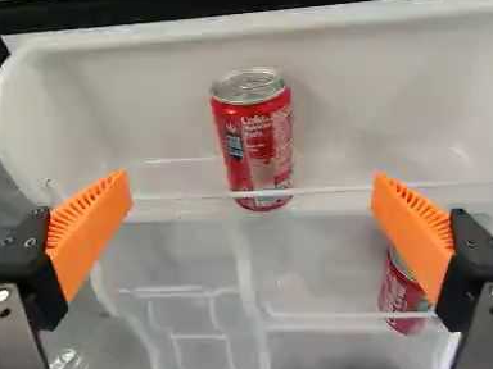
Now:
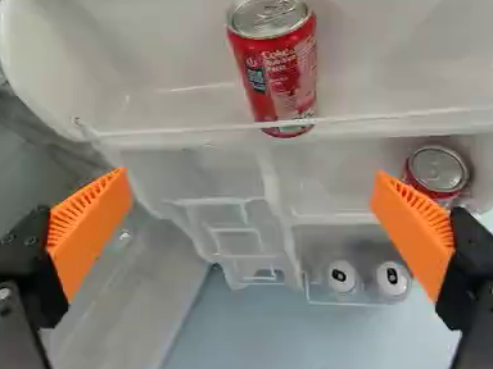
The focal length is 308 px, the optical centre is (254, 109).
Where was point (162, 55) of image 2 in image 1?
[146, 126]
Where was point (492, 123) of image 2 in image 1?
[462, 202]
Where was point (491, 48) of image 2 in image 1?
[451, 132]
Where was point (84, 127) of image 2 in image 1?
[53, 190]
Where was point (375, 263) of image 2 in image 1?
out of view
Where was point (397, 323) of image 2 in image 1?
out of view
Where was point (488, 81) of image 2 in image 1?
[453, 163]
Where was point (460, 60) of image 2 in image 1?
[425, 144]
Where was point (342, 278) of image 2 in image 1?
out of view
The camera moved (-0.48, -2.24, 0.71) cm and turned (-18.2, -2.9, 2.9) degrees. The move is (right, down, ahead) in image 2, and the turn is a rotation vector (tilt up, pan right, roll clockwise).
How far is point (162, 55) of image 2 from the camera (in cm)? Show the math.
Match in image 1: (146, 126)
Lens distortion: small
With the camera's turn undone = (146, 126) rotated by (18.2, 2.9, -2.9) degrees = (159, 32)
Shift in y = 32 - 55 = -23 px
Pixels from centre = 32 - 109 = -77 px
Depth = (focal length * move down - pixels from centre * move ahead) / shift = (308 * (-2.24) - (-77) * 0.71) / (-23) = (-689.92 - (-54.67)) / (-23) = -635.25 / (-23) = 27.6 cm
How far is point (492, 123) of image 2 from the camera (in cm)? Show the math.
Match in image 1: (462, 202)
Lens distortion: small
With the camera's turn undone = (462, 202) rotated by (18.2, 2.9, -2.9) degrees = (479, 92)
Shift in y = 92 - 123 = -31 px
Pixels from centre = 92 - 109 = -17 px
Depth = (focal length * move down - pixels from centre * move ahead) / shift = (308 * (-2.24) - (-17) * 0.71) / (-31) = (-689.92 - (-12.07)) / (-31) = -677.85 / (-31) = 21.9 cm
